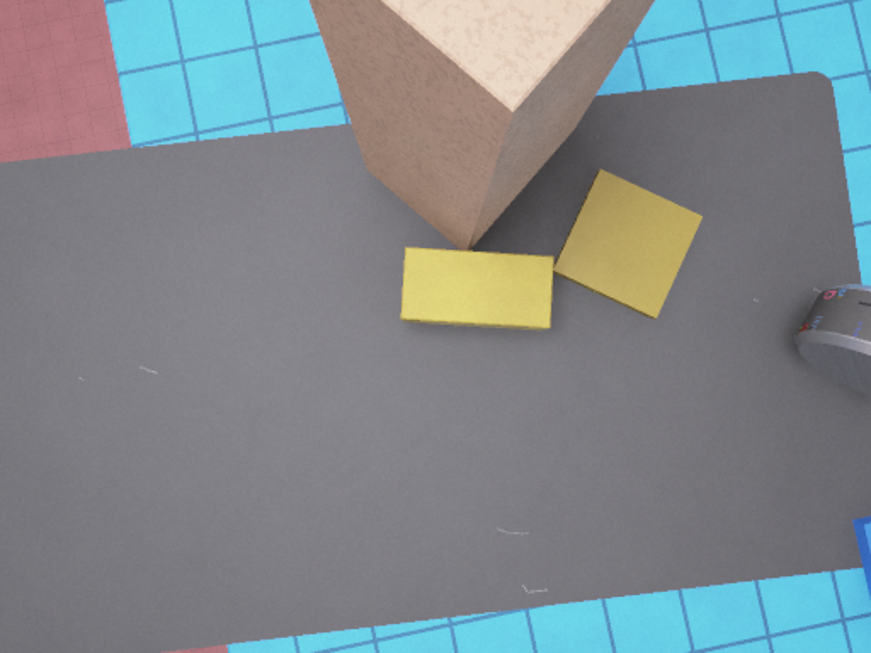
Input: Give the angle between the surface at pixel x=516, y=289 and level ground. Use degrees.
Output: approximately 0 deg
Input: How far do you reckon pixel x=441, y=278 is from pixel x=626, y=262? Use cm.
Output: approximately 11 cm
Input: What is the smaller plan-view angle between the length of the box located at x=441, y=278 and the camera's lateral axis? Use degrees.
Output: approximately 4 deg
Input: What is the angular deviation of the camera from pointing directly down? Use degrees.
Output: approximately 3 deg
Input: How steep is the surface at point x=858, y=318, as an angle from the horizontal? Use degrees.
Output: approximately 57 deg
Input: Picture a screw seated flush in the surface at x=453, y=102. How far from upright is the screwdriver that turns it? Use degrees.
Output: approximately 90 deg
